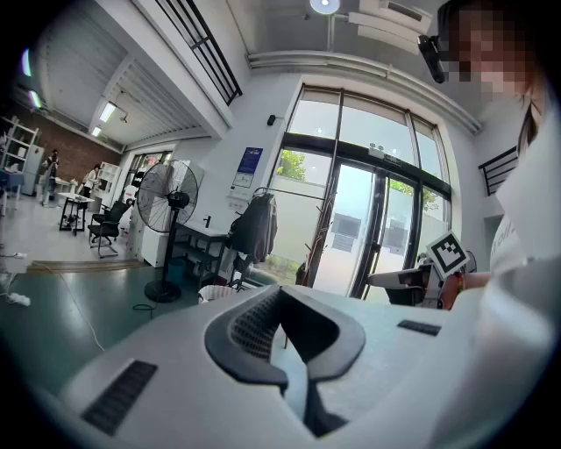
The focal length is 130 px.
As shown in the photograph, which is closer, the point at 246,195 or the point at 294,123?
the point at 246,195

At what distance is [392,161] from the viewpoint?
1.74m

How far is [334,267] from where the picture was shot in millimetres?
1823

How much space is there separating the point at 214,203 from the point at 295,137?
5.837 feet

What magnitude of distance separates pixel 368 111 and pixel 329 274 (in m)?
3.62

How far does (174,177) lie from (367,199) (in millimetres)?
3108

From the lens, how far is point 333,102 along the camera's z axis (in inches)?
92.29

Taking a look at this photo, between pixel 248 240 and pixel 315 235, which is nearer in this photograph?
pixel 248 240

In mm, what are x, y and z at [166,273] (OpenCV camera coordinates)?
(-1478, 694, 1380)

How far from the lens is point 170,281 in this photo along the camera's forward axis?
50.33 inches

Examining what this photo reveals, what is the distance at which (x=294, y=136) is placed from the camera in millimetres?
2087

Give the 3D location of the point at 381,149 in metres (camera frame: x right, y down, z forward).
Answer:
(1.778, -1.234, 1.773)

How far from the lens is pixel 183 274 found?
1.39 meters

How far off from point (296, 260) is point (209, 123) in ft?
8.50

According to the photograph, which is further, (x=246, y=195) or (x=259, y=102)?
(x=259, y=102)

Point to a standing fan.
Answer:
(166, 201)

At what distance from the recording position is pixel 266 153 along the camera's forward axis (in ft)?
6.12

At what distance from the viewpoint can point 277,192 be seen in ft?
7.03
